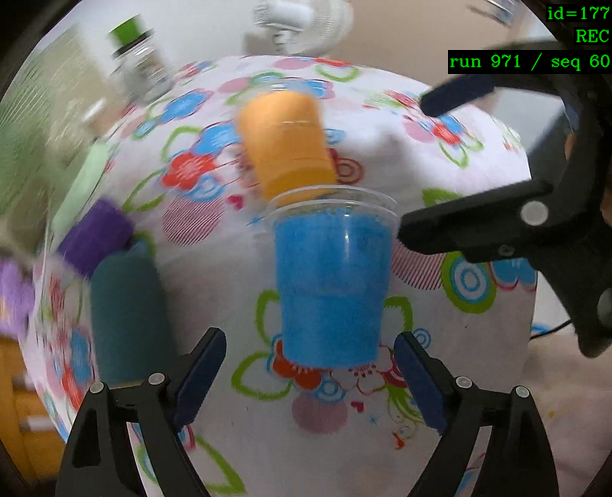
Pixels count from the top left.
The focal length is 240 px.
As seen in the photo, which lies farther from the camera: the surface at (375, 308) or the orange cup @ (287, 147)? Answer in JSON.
{"value": "orange cup @ (287, 147)"}
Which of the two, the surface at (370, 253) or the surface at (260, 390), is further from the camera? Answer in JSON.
{"value": "surface at (260, 390)"}
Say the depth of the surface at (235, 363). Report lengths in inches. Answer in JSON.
{"value_in": 5.8}
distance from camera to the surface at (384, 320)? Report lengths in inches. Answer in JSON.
{"value_in": 5.9}
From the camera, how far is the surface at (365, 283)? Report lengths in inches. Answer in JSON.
{"value_in": 4.0}
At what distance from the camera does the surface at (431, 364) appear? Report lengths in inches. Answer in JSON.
{"value_in": 3.2}
